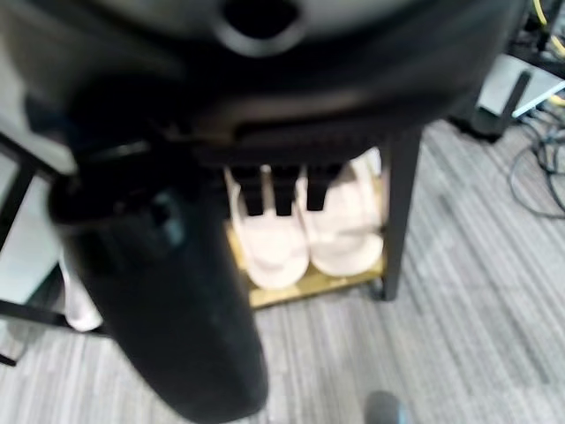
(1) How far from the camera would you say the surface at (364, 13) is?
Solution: 1.6 inches
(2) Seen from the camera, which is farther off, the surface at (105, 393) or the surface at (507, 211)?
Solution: The surface at (105, 393)
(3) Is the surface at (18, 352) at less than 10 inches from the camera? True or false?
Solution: False
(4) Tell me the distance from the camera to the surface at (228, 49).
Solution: 1.7 inches
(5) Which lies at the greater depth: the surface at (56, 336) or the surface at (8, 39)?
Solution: The surface at (56, 336)
